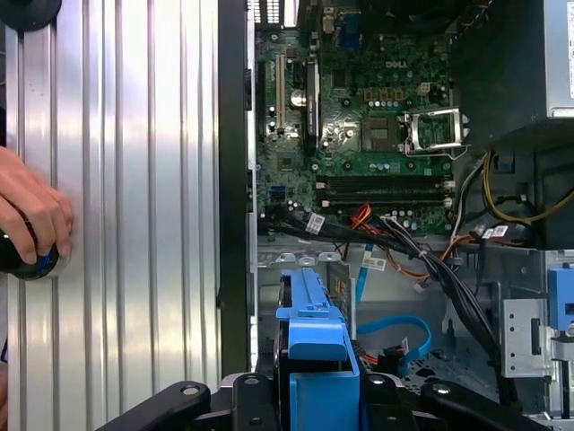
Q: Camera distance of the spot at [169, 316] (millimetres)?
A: about 431mm
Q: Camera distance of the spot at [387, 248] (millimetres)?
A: about 387mm
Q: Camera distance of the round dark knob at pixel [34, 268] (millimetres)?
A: about 392mm
